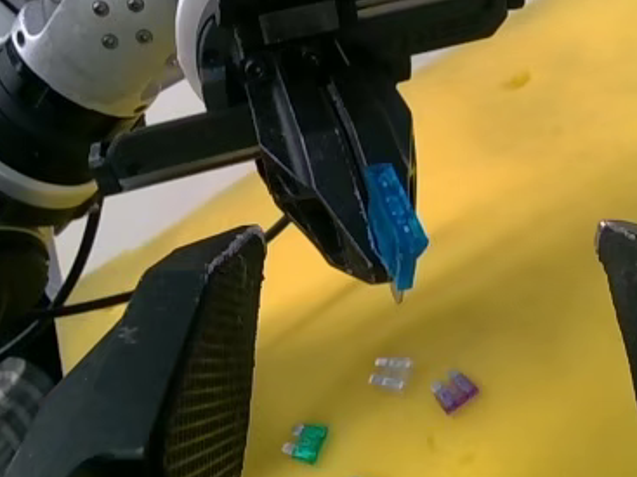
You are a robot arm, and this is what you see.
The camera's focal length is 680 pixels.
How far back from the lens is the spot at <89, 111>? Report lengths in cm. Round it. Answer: Roughly 26 centimetres from the viewpoint.
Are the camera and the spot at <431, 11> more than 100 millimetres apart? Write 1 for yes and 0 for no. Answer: 1
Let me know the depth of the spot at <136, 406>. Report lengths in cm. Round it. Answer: I'd estimate 6 centimetres.
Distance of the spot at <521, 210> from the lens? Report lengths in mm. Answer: Estimated at 378 millimetres.
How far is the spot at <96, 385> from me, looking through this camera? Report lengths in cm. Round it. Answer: Approximately 7 centimetres.
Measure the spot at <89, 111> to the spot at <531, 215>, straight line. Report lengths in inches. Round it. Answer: Roughly 9 inches in a straight line.
